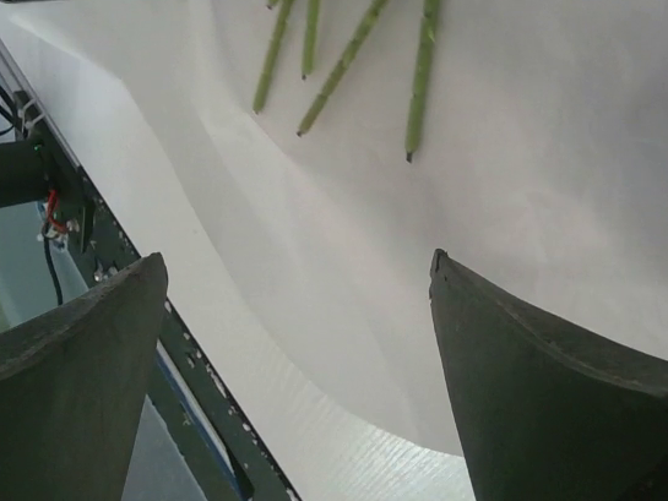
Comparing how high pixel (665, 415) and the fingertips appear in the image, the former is lower.
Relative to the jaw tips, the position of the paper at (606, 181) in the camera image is higher.
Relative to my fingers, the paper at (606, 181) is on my right.
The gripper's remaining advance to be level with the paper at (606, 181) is 2.4 cm.
